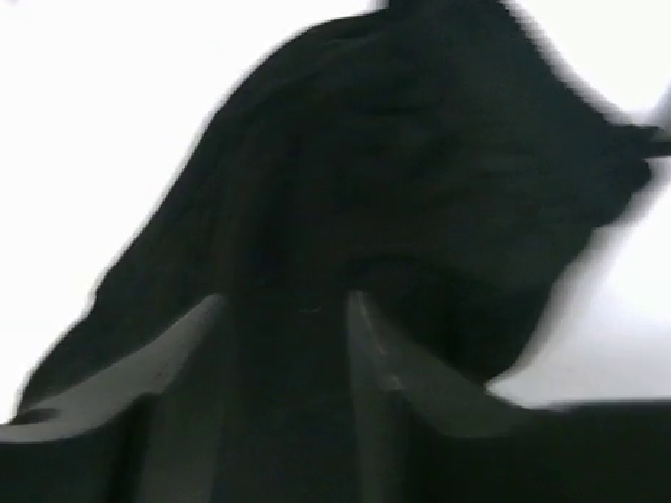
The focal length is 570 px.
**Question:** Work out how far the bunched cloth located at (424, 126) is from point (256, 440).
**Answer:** 6.8 inches

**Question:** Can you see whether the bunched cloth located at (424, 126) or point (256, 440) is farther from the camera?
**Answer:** Point (256, 440)

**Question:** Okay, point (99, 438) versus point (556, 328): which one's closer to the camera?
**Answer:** Point (99, 438)

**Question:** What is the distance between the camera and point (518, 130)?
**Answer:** 9.0 inches

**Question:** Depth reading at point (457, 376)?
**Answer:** 3.6 inches

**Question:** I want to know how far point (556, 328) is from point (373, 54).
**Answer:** 5.6 inches

